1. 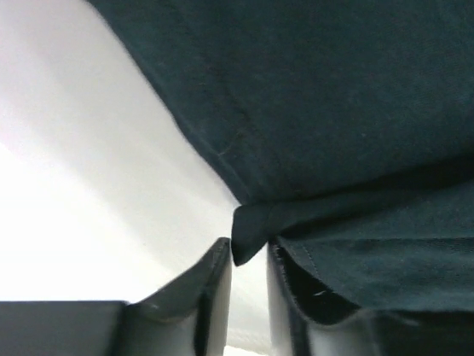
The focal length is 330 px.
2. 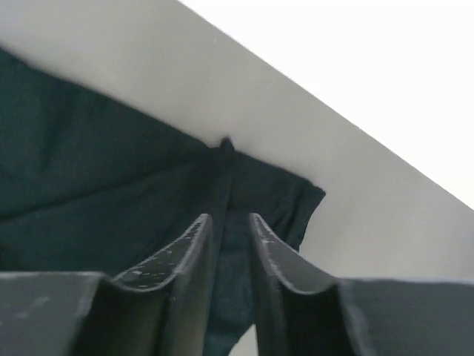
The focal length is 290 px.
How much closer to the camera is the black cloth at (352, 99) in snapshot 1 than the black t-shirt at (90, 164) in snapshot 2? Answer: 13.0cm
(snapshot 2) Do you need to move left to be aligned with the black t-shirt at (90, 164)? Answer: Yes
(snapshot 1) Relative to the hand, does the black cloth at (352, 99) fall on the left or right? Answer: Right
